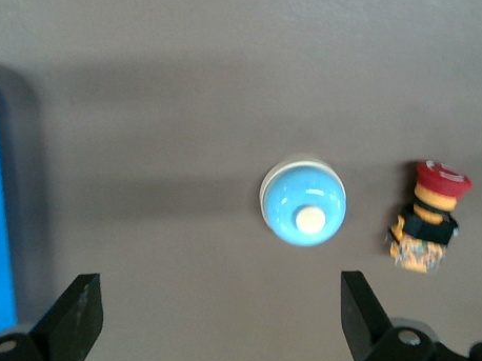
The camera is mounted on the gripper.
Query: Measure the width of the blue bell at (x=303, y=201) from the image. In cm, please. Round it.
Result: About 6 centimetres.
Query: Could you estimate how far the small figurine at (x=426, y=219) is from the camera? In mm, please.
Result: Around 296 millimetres.
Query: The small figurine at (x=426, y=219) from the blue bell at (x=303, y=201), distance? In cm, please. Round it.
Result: They're about 10 centimetres apart.
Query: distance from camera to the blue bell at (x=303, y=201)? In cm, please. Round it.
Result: Roughly 28 centimetres.
